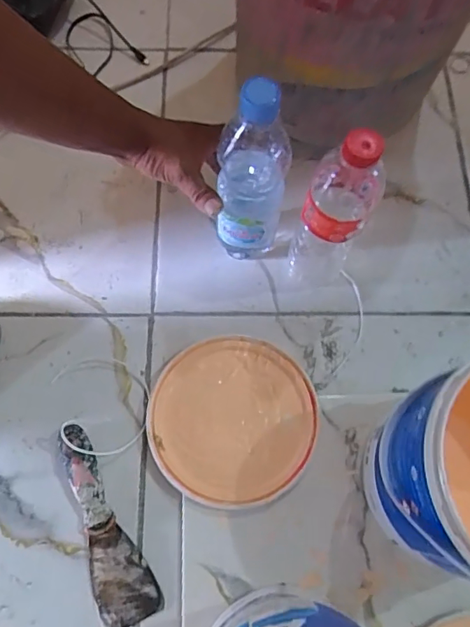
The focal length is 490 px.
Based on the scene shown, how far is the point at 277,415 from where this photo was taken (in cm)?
52.6

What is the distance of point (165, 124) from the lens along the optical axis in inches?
18.84

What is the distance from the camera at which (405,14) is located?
0.45 m

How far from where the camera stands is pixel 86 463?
19.61 inches

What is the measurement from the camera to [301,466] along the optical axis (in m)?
0.51

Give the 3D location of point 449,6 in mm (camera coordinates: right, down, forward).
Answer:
(196, -281, 450)

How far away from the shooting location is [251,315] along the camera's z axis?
57.8 cm

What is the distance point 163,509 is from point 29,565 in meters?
0.14

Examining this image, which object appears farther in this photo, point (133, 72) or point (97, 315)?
point (133, 72)

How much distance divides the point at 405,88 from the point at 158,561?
0.57 metres

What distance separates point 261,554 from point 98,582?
0.16 meters

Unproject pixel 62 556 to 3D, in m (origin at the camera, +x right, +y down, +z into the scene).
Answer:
(-0.171, 0.241, 0.489)

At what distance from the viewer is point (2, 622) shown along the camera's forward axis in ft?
1.54

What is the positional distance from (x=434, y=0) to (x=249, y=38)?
0.702 ft

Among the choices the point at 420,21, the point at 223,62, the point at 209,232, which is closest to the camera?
the point at 420,21

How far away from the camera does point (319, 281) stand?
23.17 inches

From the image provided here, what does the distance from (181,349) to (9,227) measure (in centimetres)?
26.7

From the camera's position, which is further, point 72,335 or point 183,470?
point 72,335

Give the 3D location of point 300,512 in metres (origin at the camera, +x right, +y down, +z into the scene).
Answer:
(0.066, 0.201, 0.497)

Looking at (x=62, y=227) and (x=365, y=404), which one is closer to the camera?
(x=365, y=404)

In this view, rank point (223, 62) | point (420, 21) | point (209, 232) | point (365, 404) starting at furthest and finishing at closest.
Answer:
1. point (223, 62)
2. point (209, 232)
3. point (365, 404)
4. point (420, 21)

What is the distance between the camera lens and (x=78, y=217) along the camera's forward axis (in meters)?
0.62

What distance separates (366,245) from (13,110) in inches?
16.24
